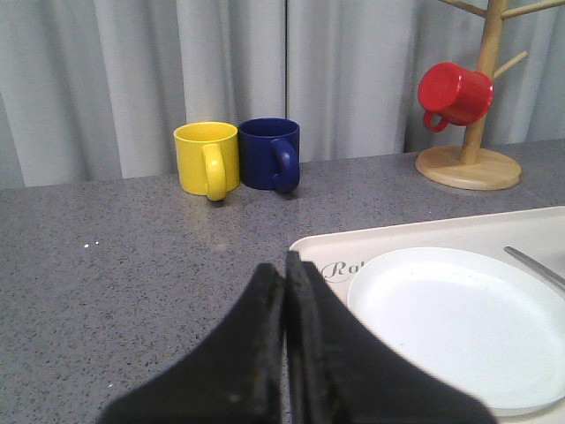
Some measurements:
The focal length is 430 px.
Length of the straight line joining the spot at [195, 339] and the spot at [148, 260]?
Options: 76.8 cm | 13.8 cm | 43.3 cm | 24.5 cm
13.8 cm
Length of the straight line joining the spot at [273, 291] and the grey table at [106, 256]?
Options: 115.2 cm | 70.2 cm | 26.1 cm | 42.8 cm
42.8 cm
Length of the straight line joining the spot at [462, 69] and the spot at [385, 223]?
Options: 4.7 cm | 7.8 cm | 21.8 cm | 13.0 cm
21.8 cm
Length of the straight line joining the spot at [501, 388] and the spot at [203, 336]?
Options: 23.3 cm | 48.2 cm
23.3 cm
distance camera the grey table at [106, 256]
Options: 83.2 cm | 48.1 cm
48.1 cm
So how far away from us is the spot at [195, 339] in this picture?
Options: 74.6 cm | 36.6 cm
36.6 cm
